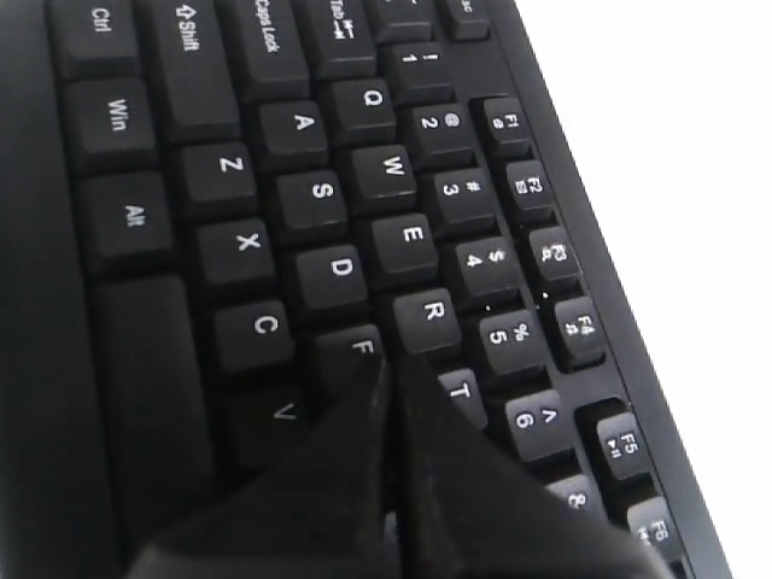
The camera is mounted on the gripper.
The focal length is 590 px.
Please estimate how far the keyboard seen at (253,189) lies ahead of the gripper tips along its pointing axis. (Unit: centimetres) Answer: 3.2 cm
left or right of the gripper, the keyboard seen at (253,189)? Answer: left
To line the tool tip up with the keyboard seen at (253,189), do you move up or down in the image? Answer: up
